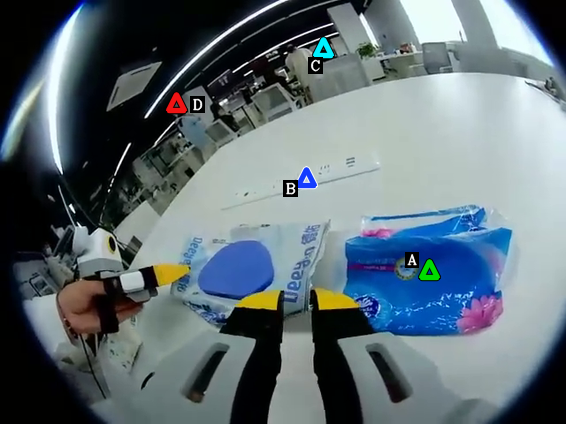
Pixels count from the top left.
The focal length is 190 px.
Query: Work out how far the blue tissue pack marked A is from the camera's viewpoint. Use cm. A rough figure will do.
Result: 10cm
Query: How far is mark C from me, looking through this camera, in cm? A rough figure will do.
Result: 388cm
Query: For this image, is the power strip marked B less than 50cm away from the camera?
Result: Yes
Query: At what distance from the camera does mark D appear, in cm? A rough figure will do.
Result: 400cm
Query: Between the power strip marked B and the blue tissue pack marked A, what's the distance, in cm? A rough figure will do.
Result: 23cm
